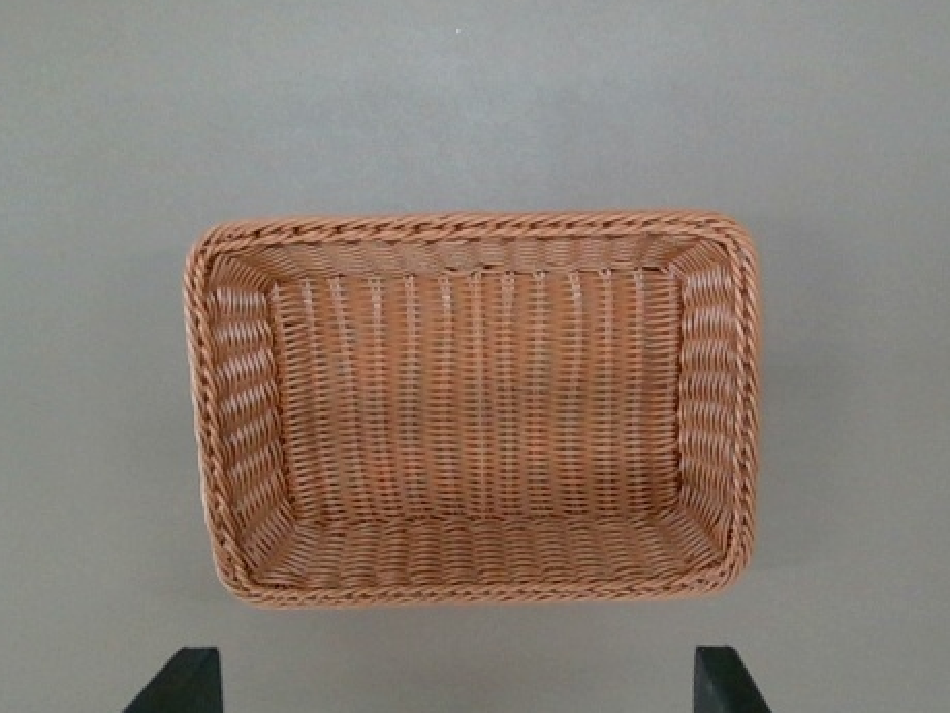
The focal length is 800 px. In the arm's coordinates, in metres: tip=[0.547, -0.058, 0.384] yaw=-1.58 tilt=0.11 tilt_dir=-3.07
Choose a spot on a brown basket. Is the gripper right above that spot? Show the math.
Brown basket: at (463, 230)
Spot straight below the gripper: (489, 343)
Gap right in the picture ≈ -0.013 m
Gap up in the picture ≈ 0.076 m
Picture right, in the arm's axes = (cos(yaw), sin(yaw)) = (cos(-1.58), sin(-1.58)) = (-0.009, -1.000)
Picture up, in the arm's axes = (-sin(yaw), cos(yaw)) = (1.000, -0.009)
Move = gap right · picture right + gap up · picture up = -0.013 · (-0.009, -1.000) + 0.076 · (1.000, -0.009) = (0.076, 0.012) m
New position = tip + move = (0.547, -0.058) + (0.076, 0.012) = (0.623, -0.046) m
Distance to move = √(0.076² + 0.012²) = 0.077 m
Lined up (within 0.02 m)? 0.077 ≥ 0.02, so no
